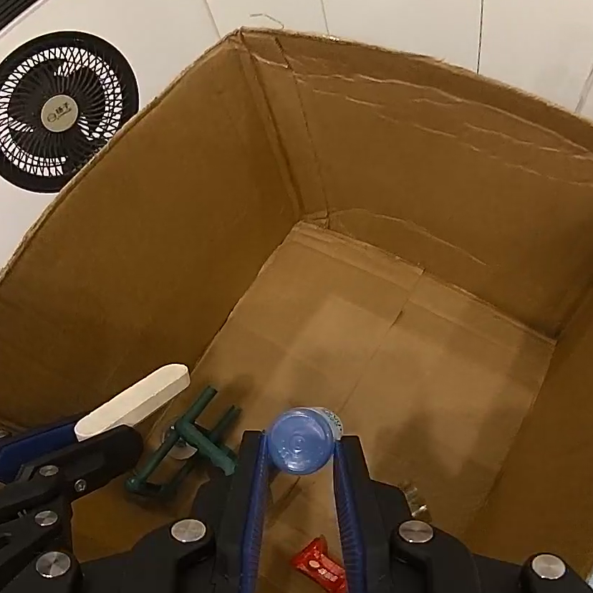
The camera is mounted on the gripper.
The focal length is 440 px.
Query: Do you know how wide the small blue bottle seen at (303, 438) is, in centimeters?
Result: 2.0 cm
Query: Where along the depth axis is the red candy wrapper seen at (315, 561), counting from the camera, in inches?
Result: 11.2 in
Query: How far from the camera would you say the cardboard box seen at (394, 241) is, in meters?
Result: 0.360 m
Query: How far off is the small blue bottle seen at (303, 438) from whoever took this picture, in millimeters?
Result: 123 mm
